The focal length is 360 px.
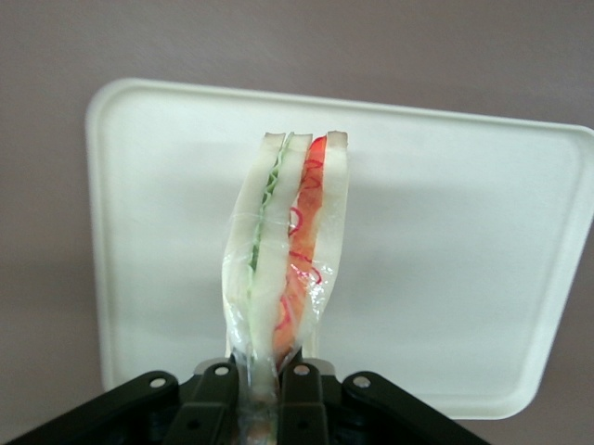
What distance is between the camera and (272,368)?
12.3 cm

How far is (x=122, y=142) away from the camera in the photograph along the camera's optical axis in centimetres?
25.0

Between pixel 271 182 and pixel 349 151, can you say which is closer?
pixel 271 182

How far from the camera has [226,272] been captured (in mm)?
139

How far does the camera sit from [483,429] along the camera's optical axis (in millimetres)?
349

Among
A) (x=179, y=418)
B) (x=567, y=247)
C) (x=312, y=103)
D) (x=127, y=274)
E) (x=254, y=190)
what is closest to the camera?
(x=179, y=418)

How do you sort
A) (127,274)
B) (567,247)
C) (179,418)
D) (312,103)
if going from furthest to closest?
(567,247) → (127,274) → (312,103) → (179,418)

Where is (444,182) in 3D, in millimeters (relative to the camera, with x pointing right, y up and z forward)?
(111, 35, 275)

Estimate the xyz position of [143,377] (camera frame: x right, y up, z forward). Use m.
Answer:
(-0.048, -0.047, 0.110)

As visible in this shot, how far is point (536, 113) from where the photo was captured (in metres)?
0.267

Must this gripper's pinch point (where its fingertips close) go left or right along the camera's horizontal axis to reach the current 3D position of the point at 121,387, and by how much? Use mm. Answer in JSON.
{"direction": "left", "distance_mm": 40}

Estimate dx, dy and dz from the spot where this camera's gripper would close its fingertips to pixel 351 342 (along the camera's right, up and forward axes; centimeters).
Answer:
(5.7, -4.7, 14.6)

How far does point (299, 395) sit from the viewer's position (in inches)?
4.00

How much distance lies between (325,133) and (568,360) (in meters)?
0.309

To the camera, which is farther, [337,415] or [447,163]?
[447,163]

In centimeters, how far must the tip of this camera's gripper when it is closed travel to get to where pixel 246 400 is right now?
4.4

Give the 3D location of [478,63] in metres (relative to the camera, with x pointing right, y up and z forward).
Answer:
(0.127, 0.117, 0.254)

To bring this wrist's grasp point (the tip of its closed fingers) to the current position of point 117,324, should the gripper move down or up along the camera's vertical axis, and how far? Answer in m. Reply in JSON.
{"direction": "down", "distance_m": 0.026}

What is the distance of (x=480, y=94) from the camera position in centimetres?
26.0

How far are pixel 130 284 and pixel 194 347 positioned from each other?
0.242 feet

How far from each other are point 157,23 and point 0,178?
0.155 m

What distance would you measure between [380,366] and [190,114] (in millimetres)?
260

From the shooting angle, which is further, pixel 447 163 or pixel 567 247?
pixel 567 247

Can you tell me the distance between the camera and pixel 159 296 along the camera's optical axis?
11.21 inches

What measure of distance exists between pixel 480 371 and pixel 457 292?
0.088 meters

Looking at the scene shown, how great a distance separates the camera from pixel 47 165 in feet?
0.828

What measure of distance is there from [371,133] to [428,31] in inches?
3.04
